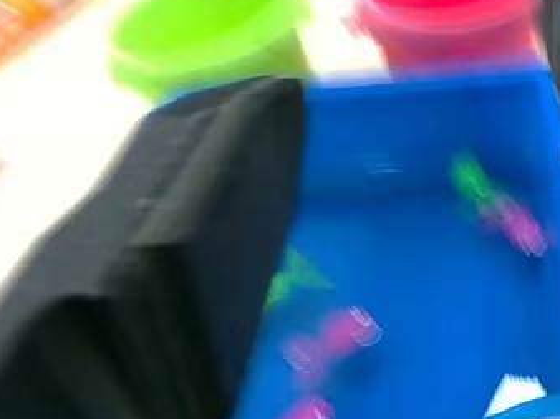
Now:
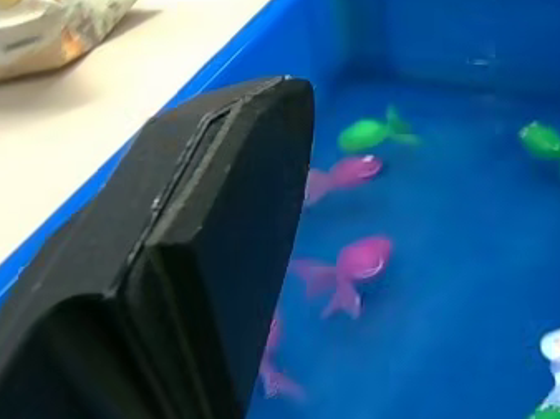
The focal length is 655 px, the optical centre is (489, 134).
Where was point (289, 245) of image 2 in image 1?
on the gripper
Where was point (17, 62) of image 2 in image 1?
out of view
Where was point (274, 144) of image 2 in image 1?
on the gripper
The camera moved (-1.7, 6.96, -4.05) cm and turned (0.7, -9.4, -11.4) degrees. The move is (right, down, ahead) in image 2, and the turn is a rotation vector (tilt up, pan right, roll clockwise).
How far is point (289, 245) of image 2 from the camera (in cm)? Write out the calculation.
Match in image 1: it moves with the camera, so can't triangulate
Depth by eye ≈ 8.4 cm
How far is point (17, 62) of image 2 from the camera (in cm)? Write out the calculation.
Match in image 1: out of view, so can't triangulate
Depth by eye ≈ 38.1 cm
